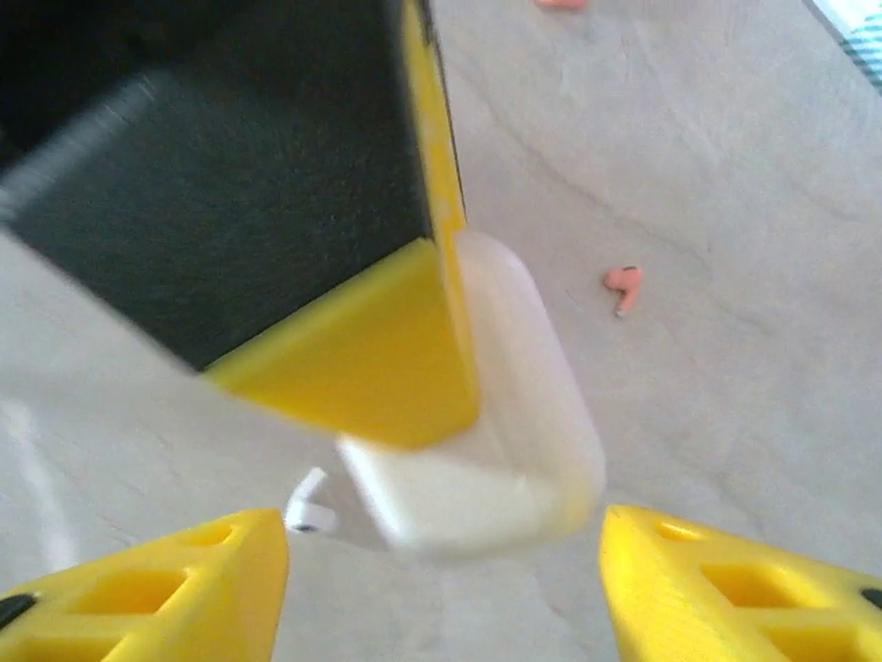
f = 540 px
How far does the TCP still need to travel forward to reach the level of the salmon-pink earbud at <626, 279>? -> 24.5 centimetres.
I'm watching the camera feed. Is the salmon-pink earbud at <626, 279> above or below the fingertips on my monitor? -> Above.
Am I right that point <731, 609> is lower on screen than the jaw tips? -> Yes.
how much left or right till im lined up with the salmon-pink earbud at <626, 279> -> Right: 11.5 centimetres.
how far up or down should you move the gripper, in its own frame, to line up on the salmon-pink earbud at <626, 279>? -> Down: 4.5 centimetres.
